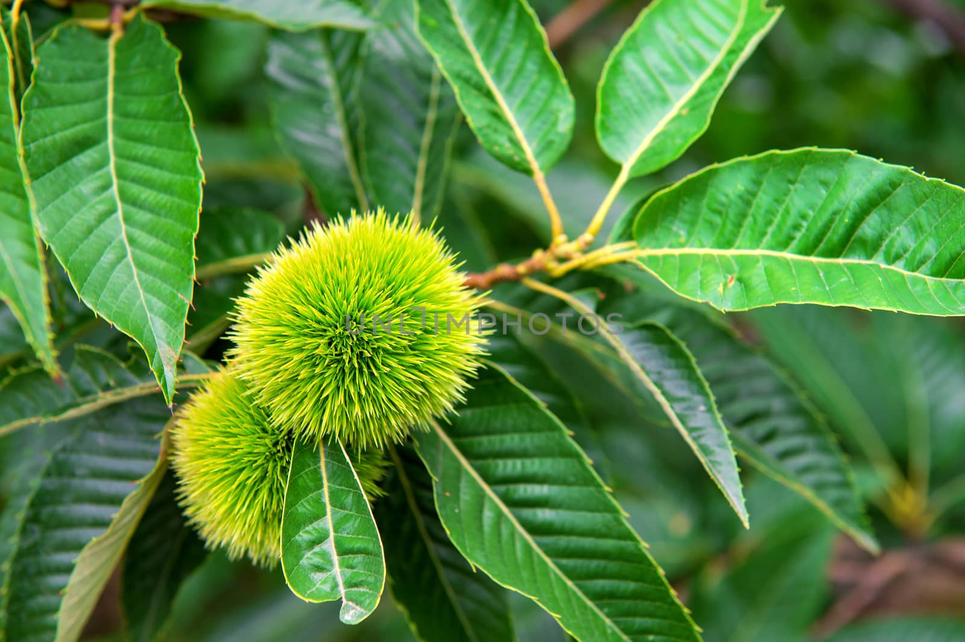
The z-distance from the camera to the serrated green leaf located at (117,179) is 22 centimeters.
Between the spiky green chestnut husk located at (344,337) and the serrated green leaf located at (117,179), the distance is 7 centimeters.
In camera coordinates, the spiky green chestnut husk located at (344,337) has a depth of 21 centimeters.
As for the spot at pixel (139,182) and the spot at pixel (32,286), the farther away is the spot at pixel (139,182).
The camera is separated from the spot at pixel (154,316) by 21 centimeters.
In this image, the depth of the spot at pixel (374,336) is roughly 21 centimeters.
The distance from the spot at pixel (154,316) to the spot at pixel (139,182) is 4 centimeters.
